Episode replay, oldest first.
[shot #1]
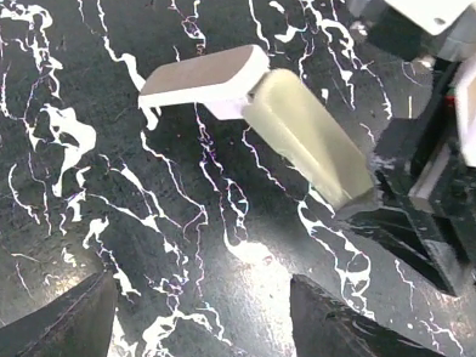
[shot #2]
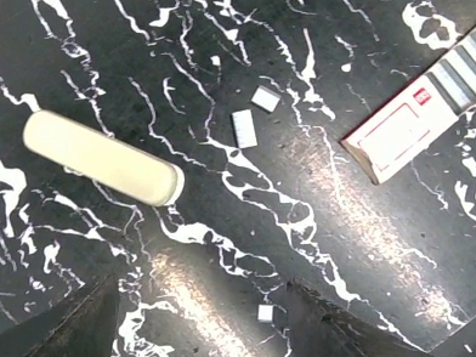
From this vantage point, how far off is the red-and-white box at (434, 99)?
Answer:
The depth is 33.2 centimetres.
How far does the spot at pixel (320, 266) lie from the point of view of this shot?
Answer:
Its depth is about 33.8 centimetres.
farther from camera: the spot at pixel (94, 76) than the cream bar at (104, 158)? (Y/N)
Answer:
Y
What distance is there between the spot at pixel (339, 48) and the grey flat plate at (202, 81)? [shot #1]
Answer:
Roughly 14.3 centimetres in a straight line.
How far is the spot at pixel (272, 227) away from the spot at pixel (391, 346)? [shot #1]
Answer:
Approximately 23.6 centimetres.
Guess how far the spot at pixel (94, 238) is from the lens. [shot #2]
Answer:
The camera is 33.4 centimetres from the spot at pixel (94, 238).
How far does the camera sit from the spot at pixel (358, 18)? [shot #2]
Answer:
Depth: 34.3 centimetres.
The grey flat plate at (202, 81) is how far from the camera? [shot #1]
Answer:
Somewhere near 24.4 centimetres.
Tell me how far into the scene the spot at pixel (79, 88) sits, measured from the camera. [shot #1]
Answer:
It's about 30.5 centimetres away.
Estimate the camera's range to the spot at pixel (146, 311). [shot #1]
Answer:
29.9 centimetres or so.
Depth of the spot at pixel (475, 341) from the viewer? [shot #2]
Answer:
The depth is 34.2 centimetres.
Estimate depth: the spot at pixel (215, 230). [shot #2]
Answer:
That's 33.7 centimetres.
